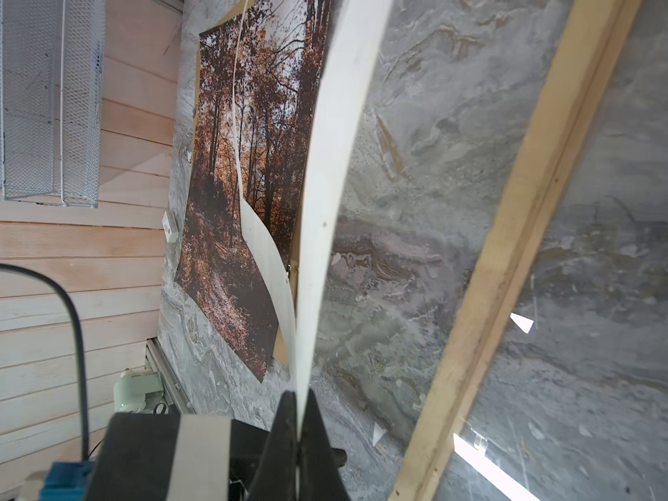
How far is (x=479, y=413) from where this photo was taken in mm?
181

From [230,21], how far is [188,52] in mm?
168

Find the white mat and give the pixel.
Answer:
(331, 173)

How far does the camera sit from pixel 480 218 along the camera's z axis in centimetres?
17.8

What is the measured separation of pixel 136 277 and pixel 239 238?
44.2 centimetres

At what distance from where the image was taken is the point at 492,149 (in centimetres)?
17.4

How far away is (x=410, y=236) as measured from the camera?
20.5cm

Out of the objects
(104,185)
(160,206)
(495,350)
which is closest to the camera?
(495,350)

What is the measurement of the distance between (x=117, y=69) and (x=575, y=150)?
70.2 cm

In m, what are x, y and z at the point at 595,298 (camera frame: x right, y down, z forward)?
(0.120, 0.021, 0.149)

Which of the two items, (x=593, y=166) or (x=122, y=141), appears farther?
(x=122, y=141)

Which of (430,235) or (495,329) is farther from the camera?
(430,235)

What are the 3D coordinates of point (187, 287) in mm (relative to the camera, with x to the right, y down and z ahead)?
(-268, 63, 477)

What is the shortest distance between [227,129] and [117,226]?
394mm

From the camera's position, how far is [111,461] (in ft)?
0.281

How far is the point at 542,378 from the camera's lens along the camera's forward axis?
162 mm

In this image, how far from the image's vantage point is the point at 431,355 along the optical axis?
0.651 feet

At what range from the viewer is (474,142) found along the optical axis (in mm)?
179
